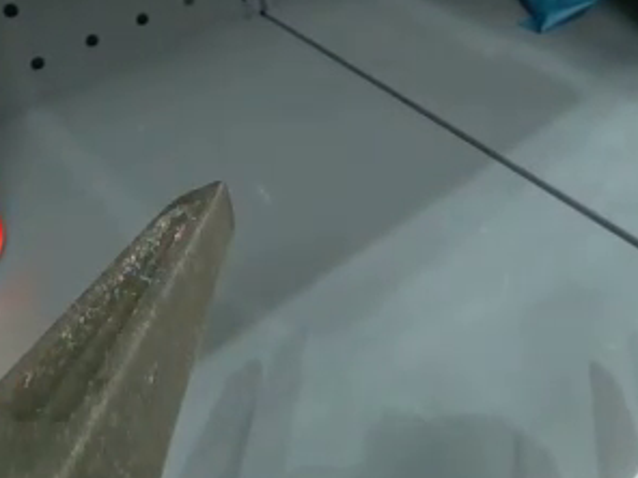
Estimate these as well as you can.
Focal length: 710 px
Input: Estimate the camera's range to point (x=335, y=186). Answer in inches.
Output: about 9.5 inches
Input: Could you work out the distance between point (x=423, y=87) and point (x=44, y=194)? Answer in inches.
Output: about 5.5 inches
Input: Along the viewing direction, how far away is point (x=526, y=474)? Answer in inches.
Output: about 6.4 inches
